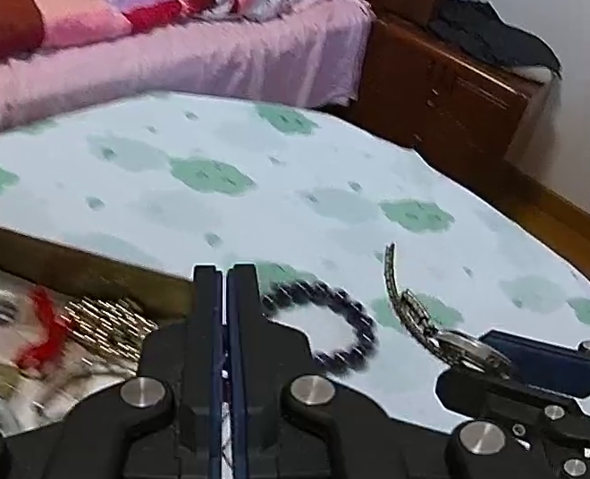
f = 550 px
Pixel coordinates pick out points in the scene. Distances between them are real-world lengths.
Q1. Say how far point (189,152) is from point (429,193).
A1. The distance is about 22.7 cm.

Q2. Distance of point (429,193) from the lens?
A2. Estimated at 51.3 cm.

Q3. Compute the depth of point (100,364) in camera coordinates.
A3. About 28.5 cm from the camera.

